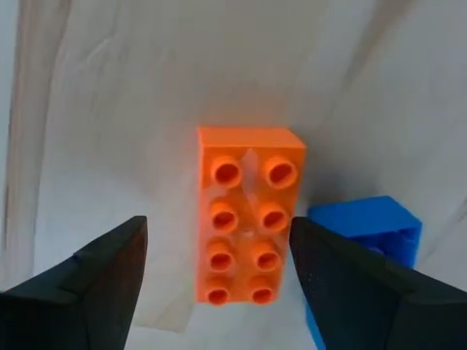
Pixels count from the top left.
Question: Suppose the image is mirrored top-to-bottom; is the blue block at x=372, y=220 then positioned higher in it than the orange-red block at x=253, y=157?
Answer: yes

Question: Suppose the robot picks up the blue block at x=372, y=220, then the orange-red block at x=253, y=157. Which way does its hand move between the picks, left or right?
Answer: left

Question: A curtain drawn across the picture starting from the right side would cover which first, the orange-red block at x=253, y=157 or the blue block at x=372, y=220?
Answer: the blue block

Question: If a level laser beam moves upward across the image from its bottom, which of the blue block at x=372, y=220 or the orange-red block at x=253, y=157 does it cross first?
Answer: the blue block

